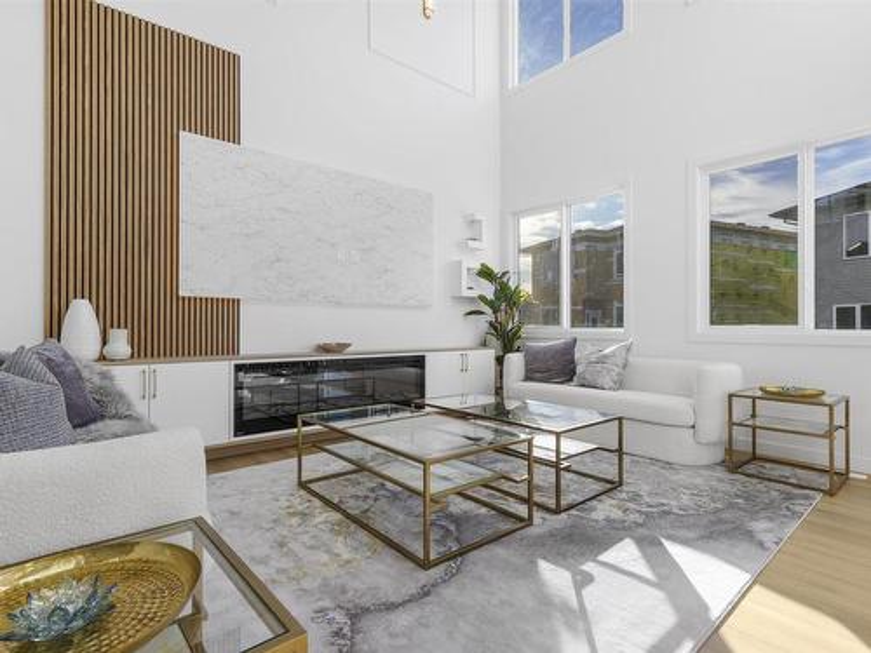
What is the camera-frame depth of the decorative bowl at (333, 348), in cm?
413.7
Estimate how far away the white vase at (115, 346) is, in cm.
320.9
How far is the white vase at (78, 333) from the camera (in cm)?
307.8
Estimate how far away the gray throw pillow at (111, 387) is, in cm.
230.7
